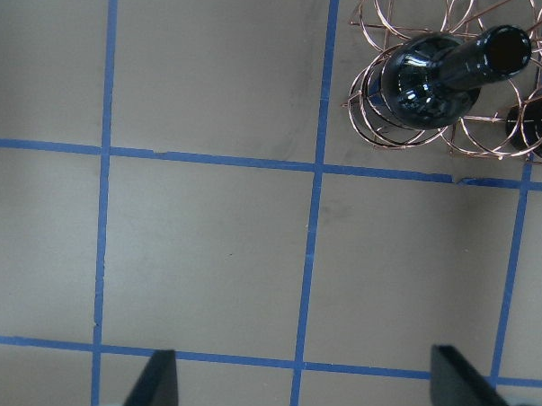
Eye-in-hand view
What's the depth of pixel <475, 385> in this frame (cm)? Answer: 11.6 cm.
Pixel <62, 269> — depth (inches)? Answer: 19.4 in.
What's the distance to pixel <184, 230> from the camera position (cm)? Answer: 48.8 cm.
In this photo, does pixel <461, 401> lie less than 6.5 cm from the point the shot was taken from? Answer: No.
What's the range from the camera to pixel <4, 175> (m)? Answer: 0.482 m.
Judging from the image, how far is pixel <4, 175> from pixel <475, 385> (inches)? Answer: 20.6 in.
